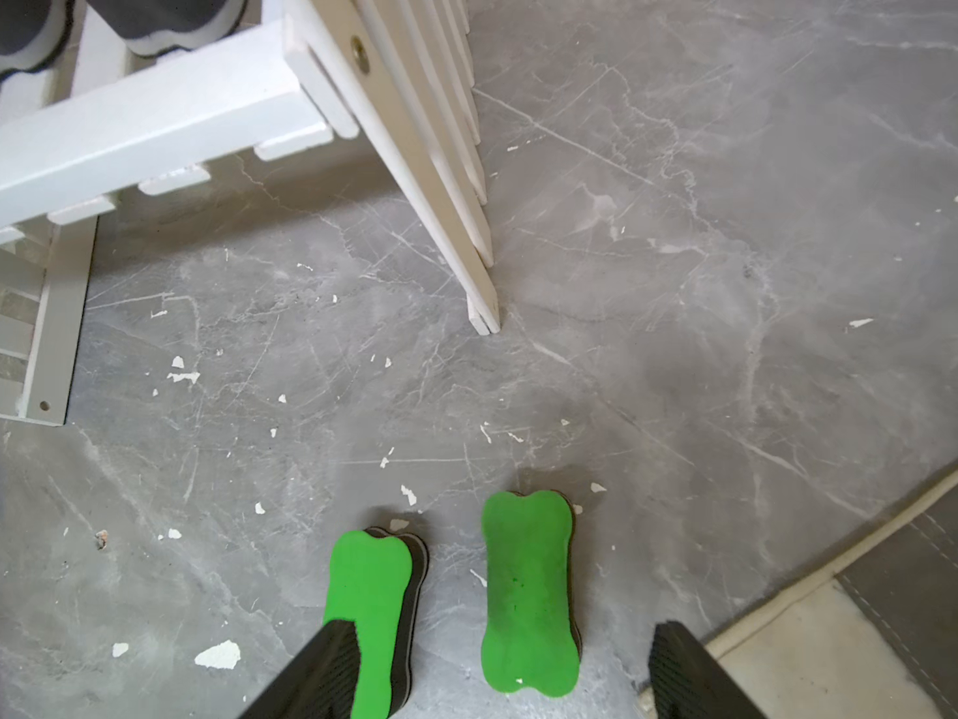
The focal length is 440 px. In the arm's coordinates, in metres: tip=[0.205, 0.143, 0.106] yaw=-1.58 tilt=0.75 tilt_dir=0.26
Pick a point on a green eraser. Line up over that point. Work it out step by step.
Green eraser: pixel (532, 654)
Where the gripper would land: (548, 587)
Offset right in the image ≈ -0.007 m
Offset up in the image ≈ -0.022 m
Image right, in the arm's axes = (cos(yaw), sin(yaw)) = (cos(-1.58), sin(-1.58)) = (-0.009, -1.000)
Image up, in the arm's axes = (-sin(yaw), cos(yaw)) = (1.000, -0.009)
Move = offset right * image right + offset up * image up = -0.007 * (-0.009, -1.000) + (-0.022) * (1.000, -0.009) = (-0.022, 0.007) m
New position = tip + move = (0.205, 0.143) + (-0.022, 0.007) = (0.183, 0.150) m
Distance to move = sqrt((-0.022)^2 + 0.007^2) = 0.023 m
Lined up before moving (within 0.02 m)? 0.023 >= 0.02, so no
